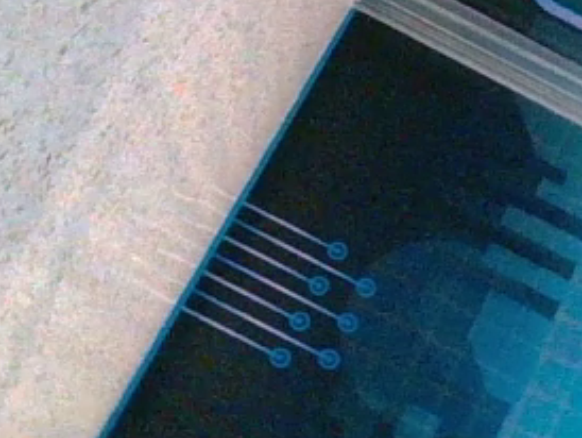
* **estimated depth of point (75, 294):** 46 centimetres
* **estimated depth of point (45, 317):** 43 centimetres
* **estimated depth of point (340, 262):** 77 centimetres
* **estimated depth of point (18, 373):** 43 centimetres
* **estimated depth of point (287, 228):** 78 centimetres
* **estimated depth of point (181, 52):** 43 centimetres
